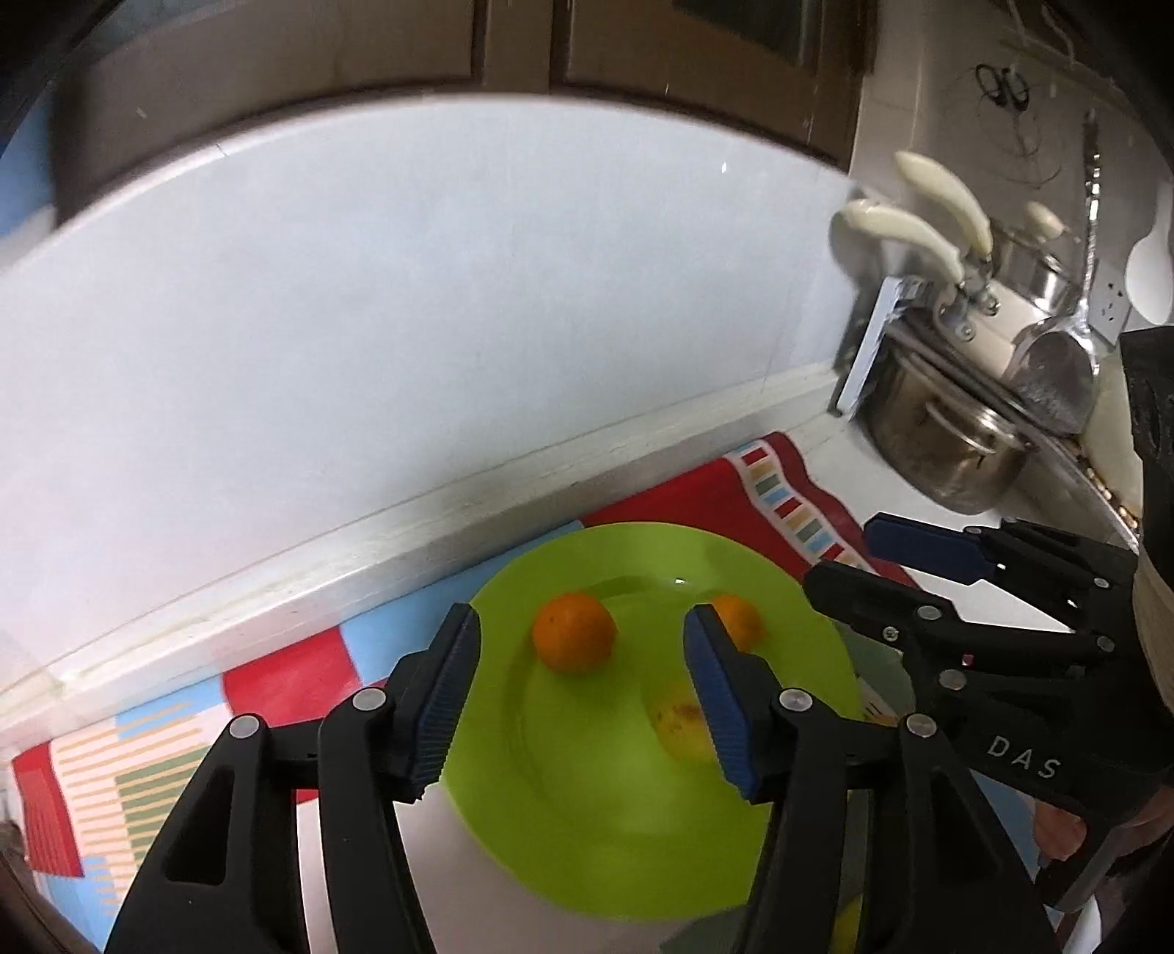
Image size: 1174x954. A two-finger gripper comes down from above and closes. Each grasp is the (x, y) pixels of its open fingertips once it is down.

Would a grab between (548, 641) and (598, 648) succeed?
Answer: No

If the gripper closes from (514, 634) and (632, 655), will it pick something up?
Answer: Yes

